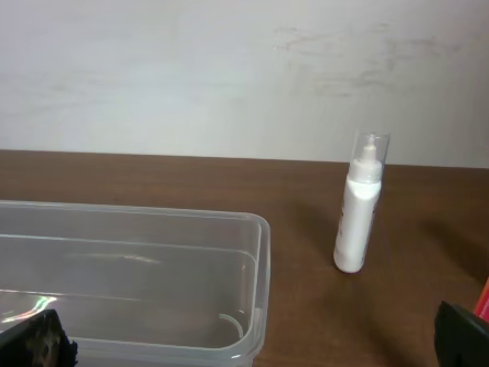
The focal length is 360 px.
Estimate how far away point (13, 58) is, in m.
0.598
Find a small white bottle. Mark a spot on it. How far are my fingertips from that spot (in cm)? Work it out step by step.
Where the fingertips would meet: pixel (233, 329), depth: about 9.5 cm
Small white bottle: pixel (363, 184), depth: about 32.0 cm
Ahead = object depth - fingertip depth = 32.0 - 9.5 = 22.5 cm
Right of the fingertips: about 11.6 cm
Down from the fingertips: about -4.7 cm
Distance = sqrt(ahead^2 + right^2 + down^2) = sqrt(22.5^2 + 11.6^2 + (-4.7)^2) = 25.7 cm
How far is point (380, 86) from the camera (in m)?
0.545
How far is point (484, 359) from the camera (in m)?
0.070
